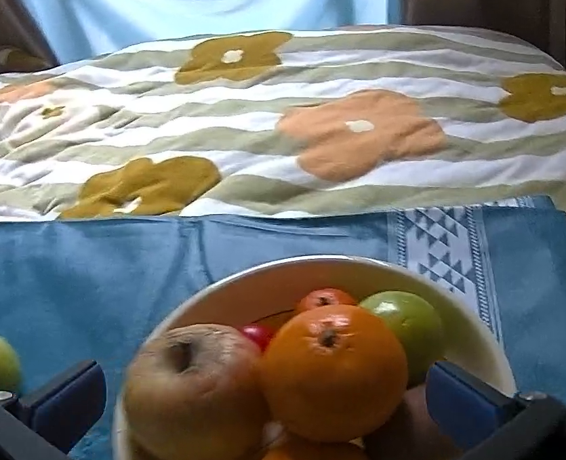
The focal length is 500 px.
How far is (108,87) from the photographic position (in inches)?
46.59

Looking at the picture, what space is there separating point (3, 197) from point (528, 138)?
970 millimetres

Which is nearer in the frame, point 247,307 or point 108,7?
point 247,307

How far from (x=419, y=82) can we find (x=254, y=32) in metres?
0.500

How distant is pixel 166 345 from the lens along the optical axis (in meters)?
0.235

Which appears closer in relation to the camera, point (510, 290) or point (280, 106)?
point (510, 290)

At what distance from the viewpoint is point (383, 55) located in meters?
1.065

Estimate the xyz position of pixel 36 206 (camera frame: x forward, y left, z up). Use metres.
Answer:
(0.852, 0.452, 0.045)

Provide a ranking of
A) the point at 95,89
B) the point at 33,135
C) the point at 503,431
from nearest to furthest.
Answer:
the point at 503,431
the point at 33,135
the point at 95,89

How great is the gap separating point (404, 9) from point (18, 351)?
139.3cm

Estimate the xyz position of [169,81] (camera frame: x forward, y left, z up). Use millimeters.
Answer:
(1157, 269, 358)

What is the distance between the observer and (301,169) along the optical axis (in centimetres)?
79.5

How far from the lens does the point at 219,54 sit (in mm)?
1195

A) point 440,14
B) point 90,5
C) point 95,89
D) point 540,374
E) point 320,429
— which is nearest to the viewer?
point 320,429

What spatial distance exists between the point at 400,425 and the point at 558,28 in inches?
54.49

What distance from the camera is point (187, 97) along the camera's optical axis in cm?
106.8

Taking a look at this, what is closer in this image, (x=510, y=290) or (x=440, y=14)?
(x=510, y=290)

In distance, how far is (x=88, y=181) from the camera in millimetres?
864

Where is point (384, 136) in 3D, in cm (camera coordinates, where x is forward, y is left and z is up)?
(82.9, -17.1, 15.7)

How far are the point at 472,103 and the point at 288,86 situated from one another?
37.3 cm

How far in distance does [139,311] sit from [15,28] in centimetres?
165.2

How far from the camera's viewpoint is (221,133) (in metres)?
0.893

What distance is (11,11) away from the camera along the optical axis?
1.483 metres
